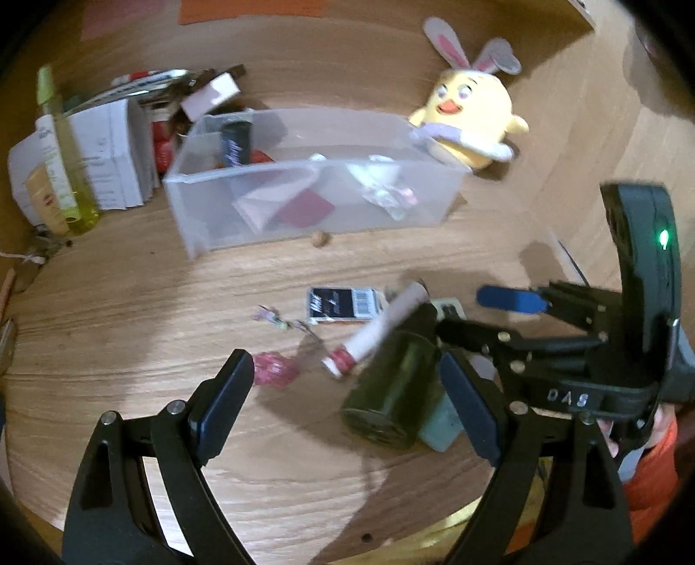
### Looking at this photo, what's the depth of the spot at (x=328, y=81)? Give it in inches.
13.3

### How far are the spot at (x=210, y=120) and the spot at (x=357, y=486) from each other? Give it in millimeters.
362

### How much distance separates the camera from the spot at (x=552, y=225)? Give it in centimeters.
32.4

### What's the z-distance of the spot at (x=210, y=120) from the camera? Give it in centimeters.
23.8

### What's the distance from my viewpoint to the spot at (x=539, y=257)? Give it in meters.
0.277

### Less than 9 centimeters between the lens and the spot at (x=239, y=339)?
Nope

